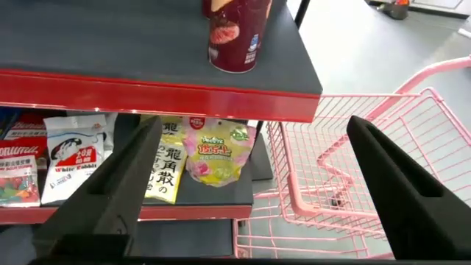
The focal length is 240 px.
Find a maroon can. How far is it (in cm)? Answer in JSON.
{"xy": [239, 15], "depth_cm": 24.8}
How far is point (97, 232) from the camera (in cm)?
6.6
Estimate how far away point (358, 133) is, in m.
0.116
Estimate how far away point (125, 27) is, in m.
0.330
